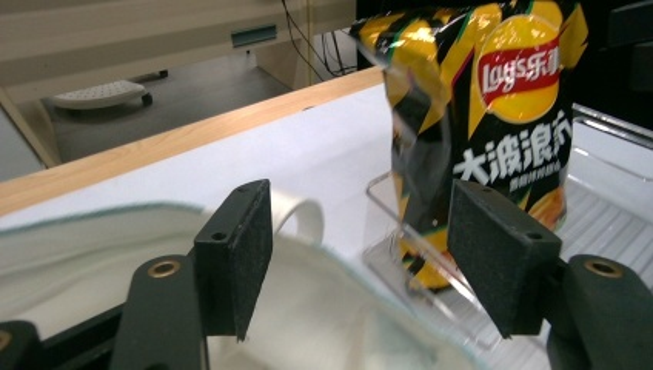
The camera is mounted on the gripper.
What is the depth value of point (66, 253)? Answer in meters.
0.281 meters
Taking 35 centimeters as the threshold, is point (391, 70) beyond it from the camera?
no
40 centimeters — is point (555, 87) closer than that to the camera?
yes
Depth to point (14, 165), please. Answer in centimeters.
113.7 centimeters
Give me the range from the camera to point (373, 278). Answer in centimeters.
26.8 centimeters
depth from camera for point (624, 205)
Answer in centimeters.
32.8 centimeters
